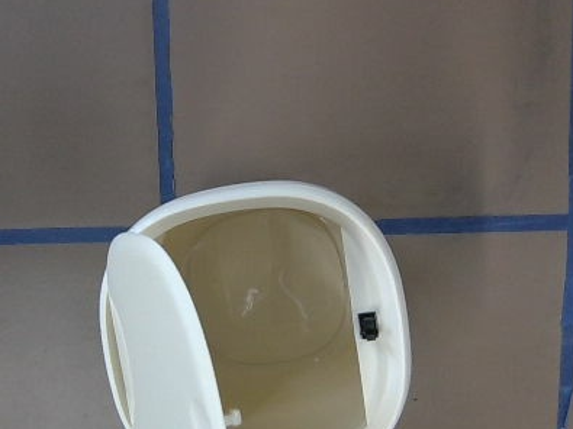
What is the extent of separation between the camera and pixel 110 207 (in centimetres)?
42.1

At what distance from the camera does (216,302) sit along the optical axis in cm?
41.2

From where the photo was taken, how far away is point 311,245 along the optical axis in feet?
1.318

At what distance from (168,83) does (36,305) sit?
0.545 feet

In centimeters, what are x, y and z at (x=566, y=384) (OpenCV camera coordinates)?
(17.5, 10.7, 42.3)

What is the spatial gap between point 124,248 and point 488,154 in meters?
0.256

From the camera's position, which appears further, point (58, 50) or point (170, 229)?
point (58, 50)

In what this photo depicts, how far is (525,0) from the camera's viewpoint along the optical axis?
410 millimetres

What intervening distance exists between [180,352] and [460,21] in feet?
0.949

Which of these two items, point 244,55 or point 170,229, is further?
point 244,55

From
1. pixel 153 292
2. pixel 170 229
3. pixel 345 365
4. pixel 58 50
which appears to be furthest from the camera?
pixel 58 50

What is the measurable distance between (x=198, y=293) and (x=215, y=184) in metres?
0.069

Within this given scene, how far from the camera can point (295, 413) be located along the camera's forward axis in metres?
0.370

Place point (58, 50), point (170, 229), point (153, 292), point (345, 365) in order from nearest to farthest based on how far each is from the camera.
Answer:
point (153, 292) → point (170, 229) → point (345, 365) → point (58, 50)

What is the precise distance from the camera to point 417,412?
42.6 centimetres

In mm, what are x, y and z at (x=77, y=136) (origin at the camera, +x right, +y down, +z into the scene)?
(-131, -49, 418)

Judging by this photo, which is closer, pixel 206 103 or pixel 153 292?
pixel 153 292

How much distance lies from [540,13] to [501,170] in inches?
3.68

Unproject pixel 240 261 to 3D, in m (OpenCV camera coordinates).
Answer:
(-0.028, 0.029, 0.409)

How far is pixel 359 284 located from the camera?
0.328 metres

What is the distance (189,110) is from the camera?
1.367ft

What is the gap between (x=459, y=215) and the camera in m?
0.418

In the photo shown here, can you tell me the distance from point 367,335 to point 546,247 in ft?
0.552
